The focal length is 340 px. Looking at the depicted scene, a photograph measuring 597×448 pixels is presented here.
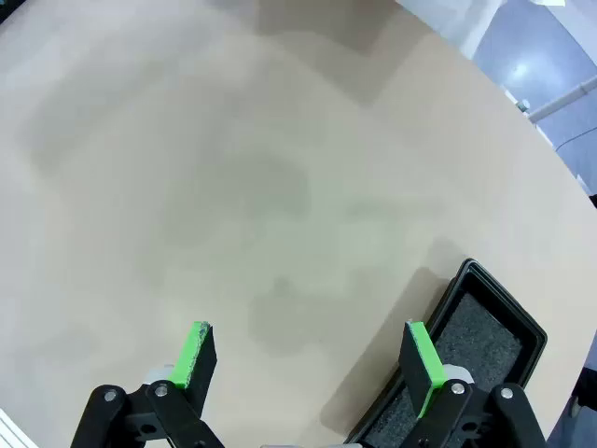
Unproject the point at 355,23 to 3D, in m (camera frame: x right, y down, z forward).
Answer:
(0.059, -0.219, 0.305)

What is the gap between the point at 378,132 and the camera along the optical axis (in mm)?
287

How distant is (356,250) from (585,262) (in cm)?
32.3

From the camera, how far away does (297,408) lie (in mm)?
241

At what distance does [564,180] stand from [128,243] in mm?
484

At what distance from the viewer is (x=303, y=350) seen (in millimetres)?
249

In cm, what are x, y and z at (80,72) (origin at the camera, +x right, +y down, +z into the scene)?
(-21.1, -15.2, 24.9)

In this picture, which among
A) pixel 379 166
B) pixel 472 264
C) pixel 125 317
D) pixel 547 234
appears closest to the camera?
pixel 125 317

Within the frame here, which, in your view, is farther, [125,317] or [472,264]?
[472,264]

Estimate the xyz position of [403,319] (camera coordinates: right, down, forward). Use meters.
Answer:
(0.087, 0.074, 0.265)

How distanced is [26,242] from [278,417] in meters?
0.259

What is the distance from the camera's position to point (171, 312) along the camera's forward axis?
0.237 metres

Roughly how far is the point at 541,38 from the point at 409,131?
206.2 cm

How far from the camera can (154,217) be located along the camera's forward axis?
24.5cm

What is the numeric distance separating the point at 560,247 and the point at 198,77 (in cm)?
42.6

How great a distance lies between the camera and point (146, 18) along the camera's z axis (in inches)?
10.52

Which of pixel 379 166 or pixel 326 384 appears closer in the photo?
pixel 326 384

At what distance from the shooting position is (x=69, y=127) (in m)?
0.241

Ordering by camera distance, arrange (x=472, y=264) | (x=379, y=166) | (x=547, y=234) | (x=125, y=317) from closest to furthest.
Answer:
1. (x=125, y=317)
2. (x=472, y=264)
3. (x=379, y=166)
4. (x=547, y=234)

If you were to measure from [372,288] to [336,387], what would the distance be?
86 mm

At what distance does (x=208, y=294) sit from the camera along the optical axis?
9.59 inches

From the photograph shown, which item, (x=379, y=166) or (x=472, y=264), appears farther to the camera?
(x=379, y=166)

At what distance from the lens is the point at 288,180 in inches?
10.50
